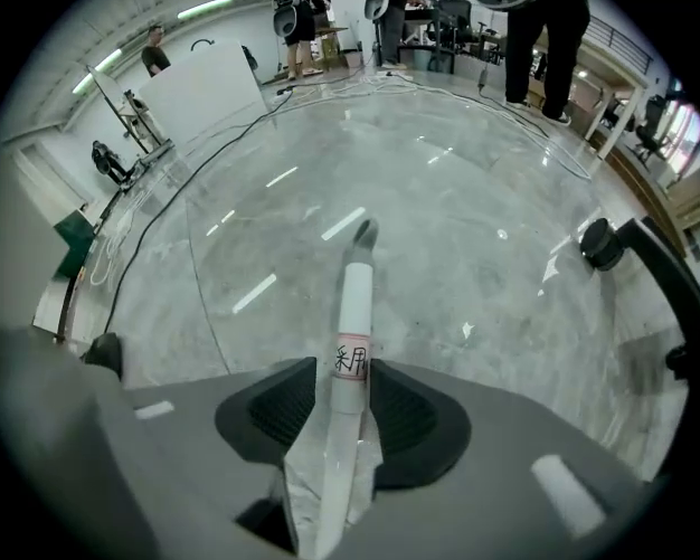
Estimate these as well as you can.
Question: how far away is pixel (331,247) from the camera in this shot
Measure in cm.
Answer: I'd estimate 16.6 centimetres.

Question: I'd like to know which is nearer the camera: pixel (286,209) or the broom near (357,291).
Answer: The broom near (357,291) is closest.

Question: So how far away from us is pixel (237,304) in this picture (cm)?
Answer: I'd estimate 15.3 centimetres.

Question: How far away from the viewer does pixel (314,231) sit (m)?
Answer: Somewhere near 0.176 metres.

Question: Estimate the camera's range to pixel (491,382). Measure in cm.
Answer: I'd estimate 10.4 centimetres.

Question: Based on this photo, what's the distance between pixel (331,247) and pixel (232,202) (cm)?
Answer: Roughly 20.0 centimetres.

